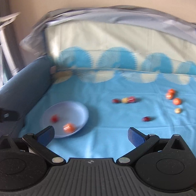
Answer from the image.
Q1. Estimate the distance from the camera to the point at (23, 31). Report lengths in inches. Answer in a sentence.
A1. The camera sees the point at (23, 31) at a depth of 30.7 inches.

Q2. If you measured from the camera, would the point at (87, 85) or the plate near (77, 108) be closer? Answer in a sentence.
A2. Depth-wise, of the point at (87, 85) and the plate near (77, 108), the nearer is the plate near (77, 108).

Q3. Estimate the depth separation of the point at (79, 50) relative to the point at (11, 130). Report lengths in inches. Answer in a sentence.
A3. Behind the point at (11, 130), at a greater camera distance, sits the point at (79, 50), by 14.3 inches.

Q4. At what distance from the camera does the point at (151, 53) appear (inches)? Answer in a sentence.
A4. Relative to the camera, the point at (151, 53) sits at a depth of 26.3 inches.

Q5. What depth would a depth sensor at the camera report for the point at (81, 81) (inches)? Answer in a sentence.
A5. From the viewpoint of this photo, the point at (81, 81) is 28.1 inches away.

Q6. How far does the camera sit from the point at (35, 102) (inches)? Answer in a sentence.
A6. The distance from the camera to the point at (35, 102) comes out to 21.3 inches.

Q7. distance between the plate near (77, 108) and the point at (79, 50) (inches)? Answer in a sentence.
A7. A straight line from the plate near (77, 108) to the point at (79, 50) would be 16.7 inches long.

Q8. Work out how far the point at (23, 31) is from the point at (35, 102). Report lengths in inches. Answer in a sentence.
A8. The straight-line distance between the point at (23, 31) and the point at (35, 102) is 32.4 inches.

